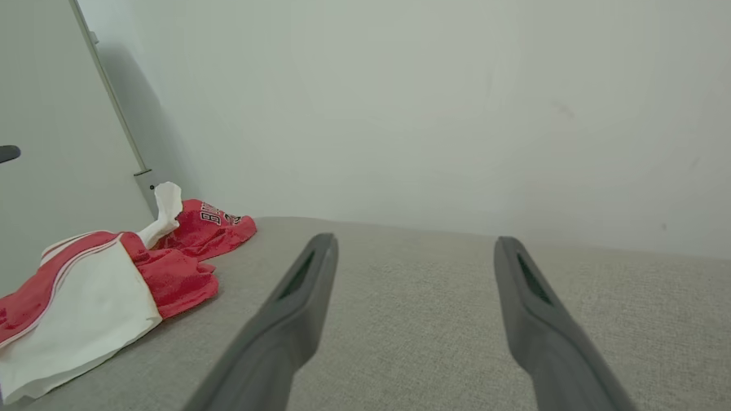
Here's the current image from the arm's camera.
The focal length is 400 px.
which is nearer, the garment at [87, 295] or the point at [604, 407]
The point at [604, 407] is in front.
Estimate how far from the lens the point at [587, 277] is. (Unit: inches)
It's roughly 11.7 inches from the lens.
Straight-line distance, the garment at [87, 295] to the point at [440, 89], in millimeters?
Somewhere around 500 millimeters.
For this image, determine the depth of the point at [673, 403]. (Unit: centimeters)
Roughly 18.3 centimeters.
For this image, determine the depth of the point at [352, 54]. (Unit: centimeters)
Roughly 68.8 centimeters from the viewpoint.
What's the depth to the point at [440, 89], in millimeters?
Roughly 615 millimeters.
